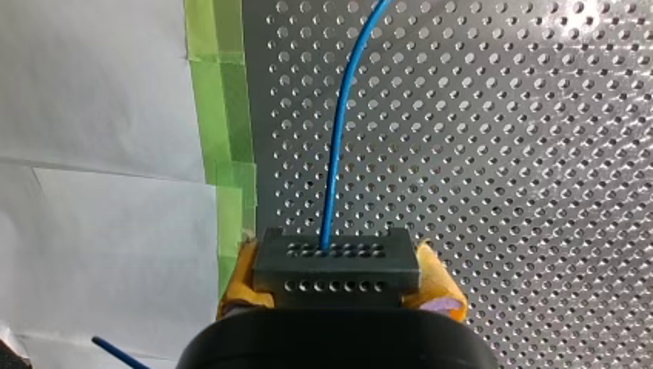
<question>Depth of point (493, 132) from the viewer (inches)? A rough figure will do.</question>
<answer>16 inches</answer>
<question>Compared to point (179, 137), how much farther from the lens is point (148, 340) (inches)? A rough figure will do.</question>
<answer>5 inches</answer>
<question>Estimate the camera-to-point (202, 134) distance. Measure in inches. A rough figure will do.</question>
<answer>17 inches</answer>
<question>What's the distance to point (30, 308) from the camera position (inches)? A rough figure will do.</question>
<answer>23 inches</answer>
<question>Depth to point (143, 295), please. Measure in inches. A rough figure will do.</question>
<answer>21 inches</answer>
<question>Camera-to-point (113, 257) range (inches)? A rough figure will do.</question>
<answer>20 inches</answer>
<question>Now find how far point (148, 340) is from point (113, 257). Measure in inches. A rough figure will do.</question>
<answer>5 inches</answer>
